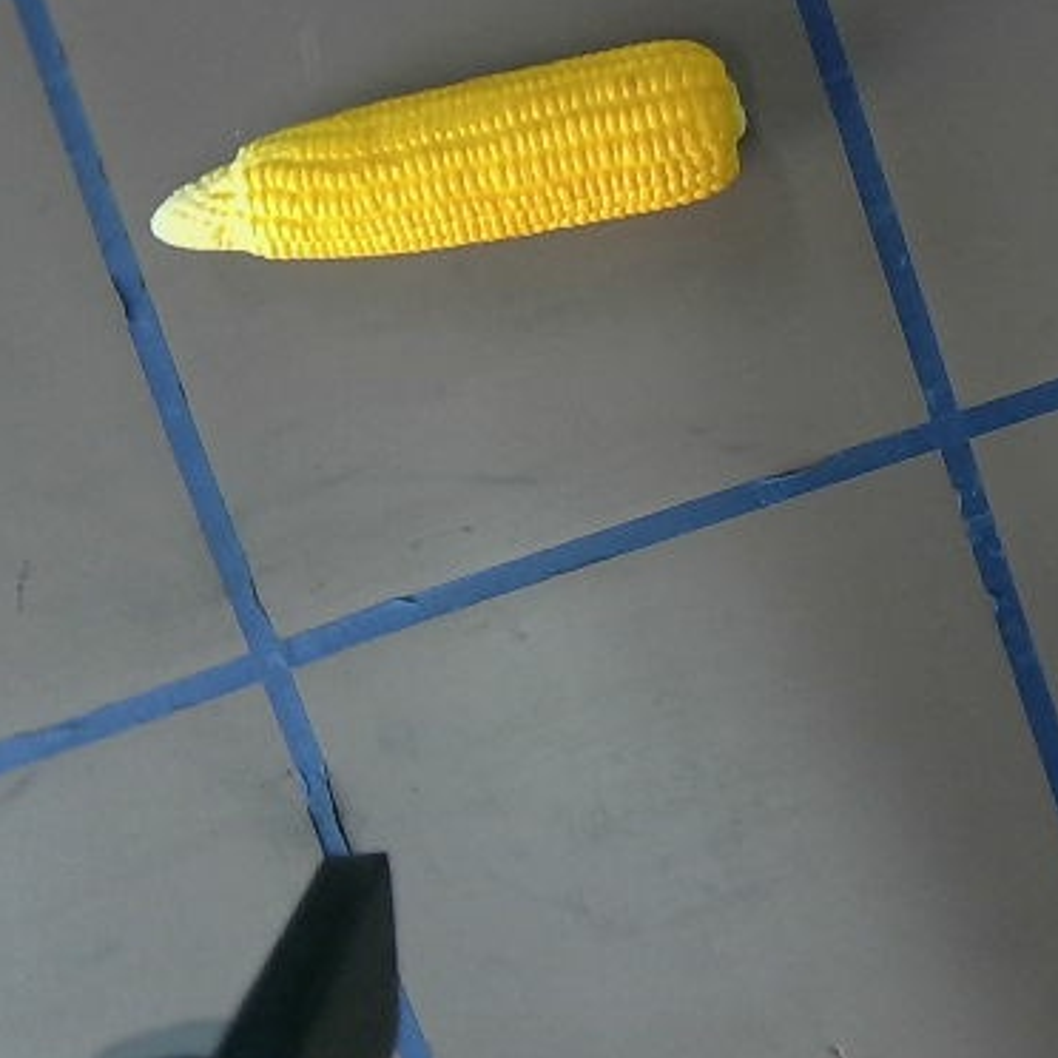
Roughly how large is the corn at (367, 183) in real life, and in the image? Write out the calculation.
Physical size ≈ 18.5 cm
Opposite edges: (151, 226), (740, 109)
Apparent size = √((740 − 151)² + (226 − 109)²) = 601 px
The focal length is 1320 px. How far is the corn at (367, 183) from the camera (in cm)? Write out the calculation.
Depth = focal length × physical size / apparent size = 1320 × 18.5 / 601 = 40.6 cm
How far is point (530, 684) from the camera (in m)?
0.44
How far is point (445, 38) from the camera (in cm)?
42.6
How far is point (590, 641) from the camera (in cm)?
44.1
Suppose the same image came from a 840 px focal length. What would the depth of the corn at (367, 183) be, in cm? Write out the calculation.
Depth = focal length × physical size / apparent size = 840 × 18.5 / 601 = 25.9 cm
